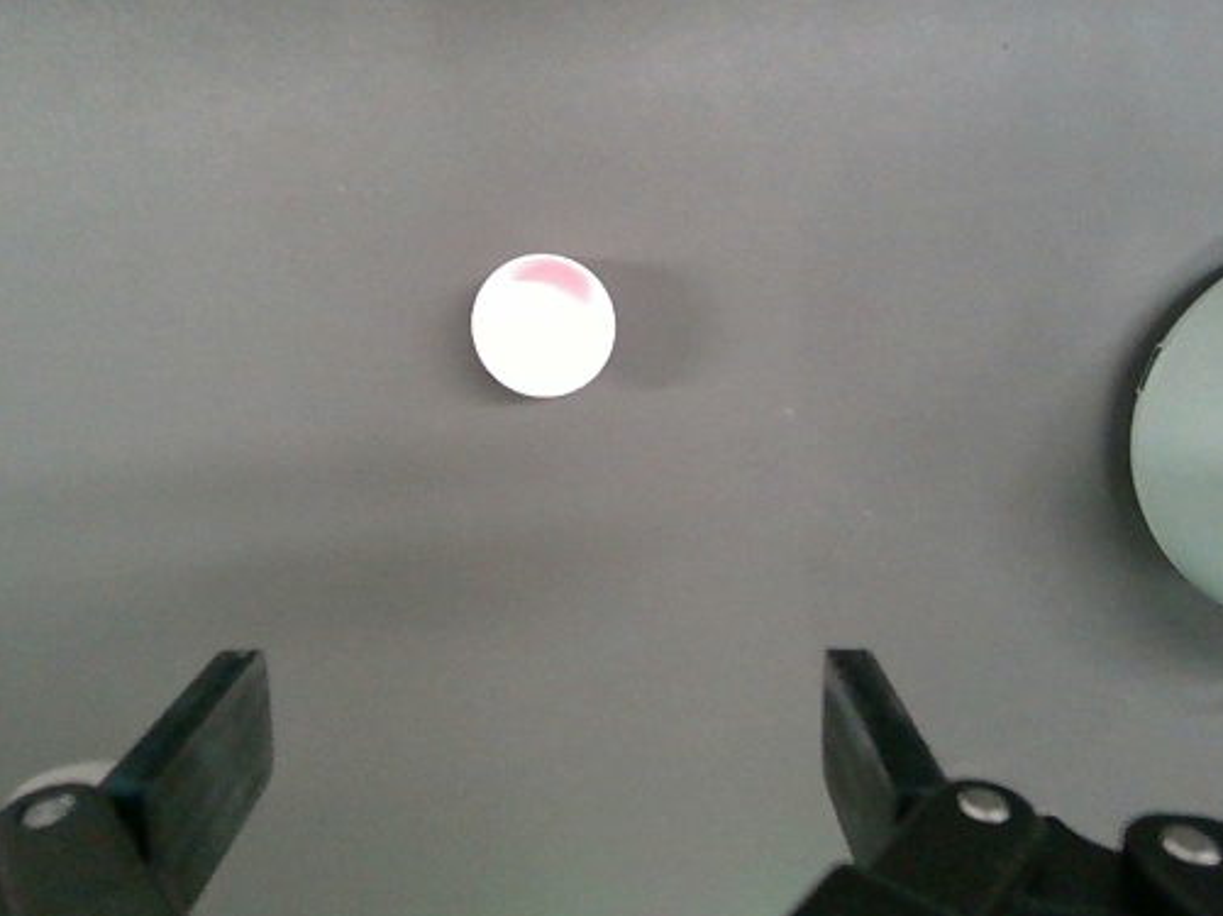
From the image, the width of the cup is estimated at 87 mm.
